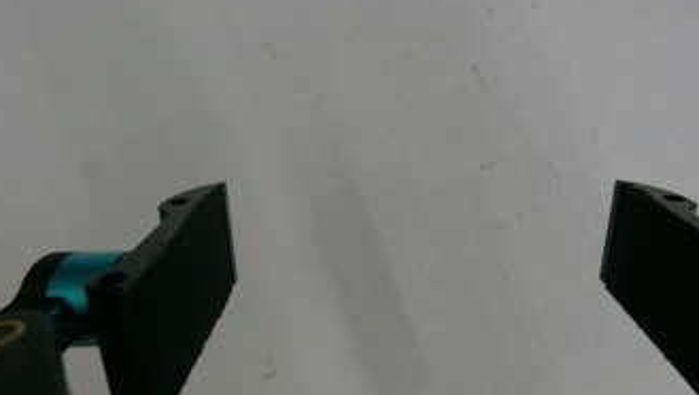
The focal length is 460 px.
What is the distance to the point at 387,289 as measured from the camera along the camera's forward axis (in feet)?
0.65

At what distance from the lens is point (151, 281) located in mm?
69

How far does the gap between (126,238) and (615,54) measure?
231 millimetres

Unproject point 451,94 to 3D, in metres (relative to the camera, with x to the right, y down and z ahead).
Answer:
(0.045, -0.046, 0.202)

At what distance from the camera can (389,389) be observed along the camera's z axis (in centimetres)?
19.8

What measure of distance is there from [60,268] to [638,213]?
104 mm

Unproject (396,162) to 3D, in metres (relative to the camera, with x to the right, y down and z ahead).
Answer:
(0.020, -0.015, 0.200)

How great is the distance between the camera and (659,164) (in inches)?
8.11

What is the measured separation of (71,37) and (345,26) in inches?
4.56

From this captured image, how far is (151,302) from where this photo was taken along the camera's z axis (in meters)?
0.07

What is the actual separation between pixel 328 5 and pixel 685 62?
16.9 centimetres

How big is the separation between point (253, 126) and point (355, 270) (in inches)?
2.96

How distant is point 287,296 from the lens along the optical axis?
19.6 centimetres

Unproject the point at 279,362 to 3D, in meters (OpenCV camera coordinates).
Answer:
(-0.029, 0.068, 0.196)

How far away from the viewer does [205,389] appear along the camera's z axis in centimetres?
19.4

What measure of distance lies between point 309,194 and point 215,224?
102 mm

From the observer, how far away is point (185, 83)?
19.7cm

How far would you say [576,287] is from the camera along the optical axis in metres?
0.20
